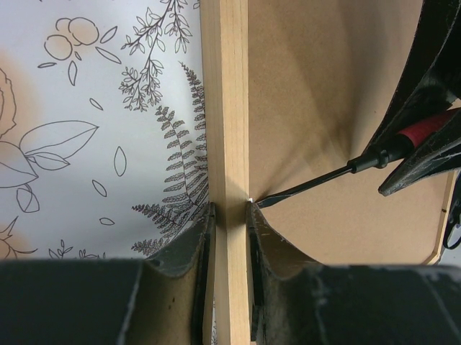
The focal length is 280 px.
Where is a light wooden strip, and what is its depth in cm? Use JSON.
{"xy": [223, 17], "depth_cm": 11.8}
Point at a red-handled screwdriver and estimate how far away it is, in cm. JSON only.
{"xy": [400, 145], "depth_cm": 17.7}
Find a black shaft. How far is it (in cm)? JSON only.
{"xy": [272, 199], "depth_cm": 16.9}
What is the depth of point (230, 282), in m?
0.155
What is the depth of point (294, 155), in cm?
17.6
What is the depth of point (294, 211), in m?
0.191
